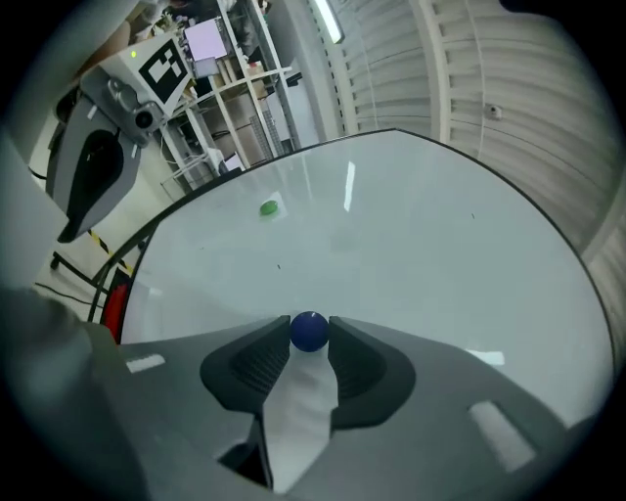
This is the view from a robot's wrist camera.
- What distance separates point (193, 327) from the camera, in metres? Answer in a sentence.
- From where the picture was taken, point (193, 327) is about 0.130 metres away.
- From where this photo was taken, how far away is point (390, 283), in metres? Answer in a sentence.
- The picture puts point (390, 283) at a depth of 0.128 metres.
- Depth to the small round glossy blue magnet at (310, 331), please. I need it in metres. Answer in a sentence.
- The small round glossy blue magnet at (310, 331) has a depth from the camera of 0.104 metres.
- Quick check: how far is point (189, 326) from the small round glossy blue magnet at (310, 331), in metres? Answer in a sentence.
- The actual distance between point (189, 326) and the small round glossy blue magnet at (310, 331) is close to 0.148 metres.
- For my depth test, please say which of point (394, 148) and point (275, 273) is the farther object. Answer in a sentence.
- Of the pair point (394, 148) and point (275, 273), the one farther out is point (394, 148).
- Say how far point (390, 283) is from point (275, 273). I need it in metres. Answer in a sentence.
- Taking depth into account, point (390, 283) and point (275, 273) are 0.118 metres apart.
